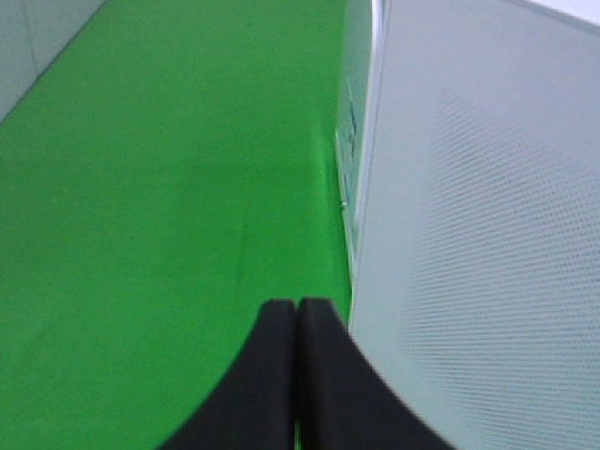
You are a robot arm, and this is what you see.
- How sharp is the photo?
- Soft and slightly blurry
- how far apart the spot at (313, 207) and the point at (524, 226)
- Just about 31.9 centimeters.
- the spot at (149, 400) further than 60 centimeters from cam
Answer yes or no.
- no
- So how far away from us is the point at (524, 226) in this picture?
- Roughly 22.5 centimeters from the viewpoint.
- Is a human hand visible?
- No, there is no human hand in view.
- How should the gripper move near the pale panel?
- Slowly, without bumping its edge
